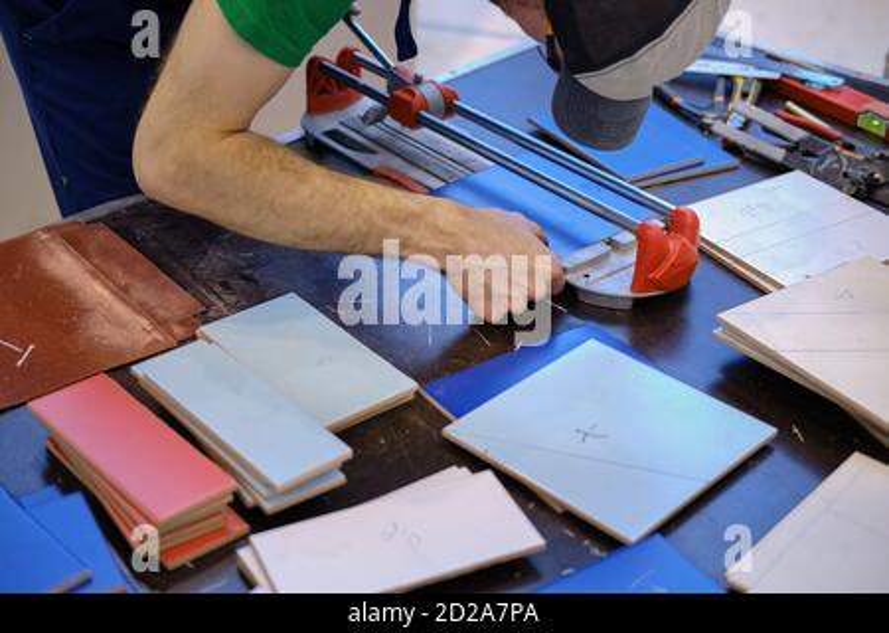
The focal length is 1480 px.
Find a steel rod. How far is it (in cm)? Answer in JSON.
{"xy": [546, 149], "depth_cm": 152.7}
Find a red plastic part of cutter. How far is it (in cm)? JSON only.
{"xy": [666, 254], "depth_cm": 136.5}
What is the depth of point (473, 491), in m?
1.140
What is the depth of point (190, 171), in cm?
128.1
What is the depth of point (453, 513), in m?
1.123
